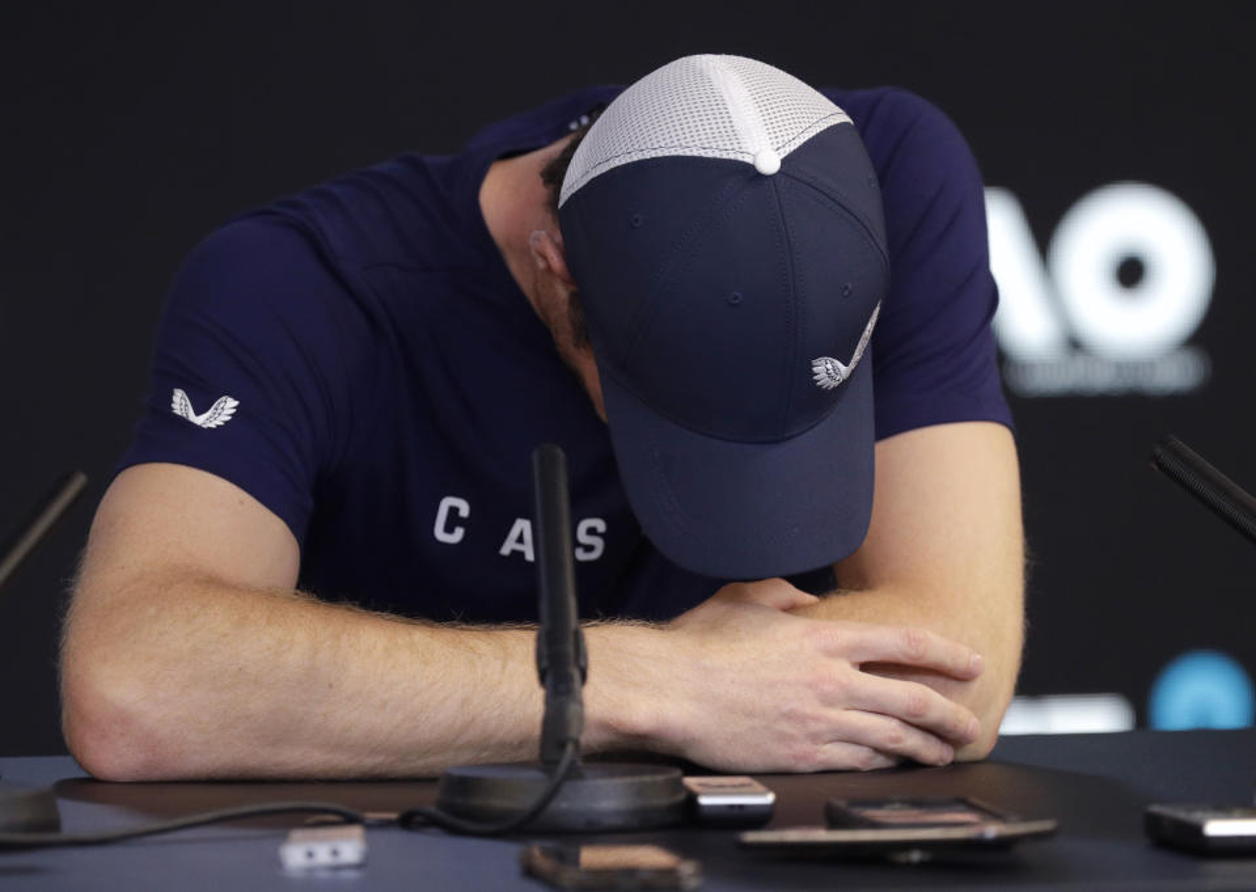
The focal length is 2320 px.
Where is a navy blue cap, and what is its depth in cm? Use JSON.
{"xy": [732, 320], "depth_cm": 129.9}
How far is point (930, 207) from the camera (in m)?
1.651
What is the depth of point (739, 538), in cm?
134.8
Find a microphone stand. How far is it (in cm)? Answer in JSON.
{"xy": [562, 711], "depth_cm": 104.6}
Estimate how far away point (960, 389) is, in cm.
158.8
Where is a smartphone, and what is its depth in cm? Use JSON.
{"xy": [901, 829], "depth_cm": 97.5}
